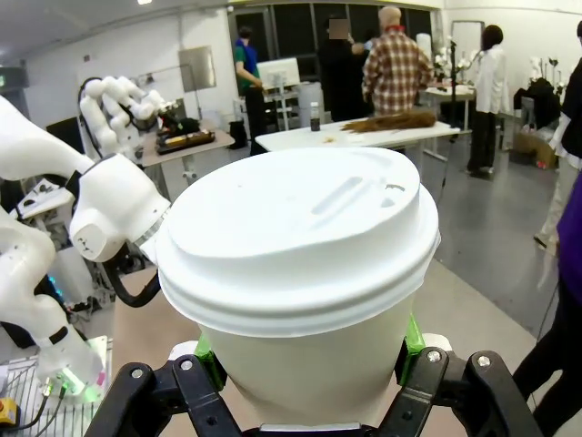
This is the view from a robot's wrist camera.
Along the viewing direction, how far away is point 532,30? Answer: 3219 mm
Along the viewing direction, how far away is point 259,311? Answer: 67 mm
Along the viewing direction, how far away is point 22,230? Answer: 560 mm
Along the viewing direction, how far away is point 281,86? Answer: 4428 mm
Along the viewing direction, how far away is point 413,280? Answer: 73 mm
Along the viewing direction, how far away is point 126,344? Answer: 631 mm
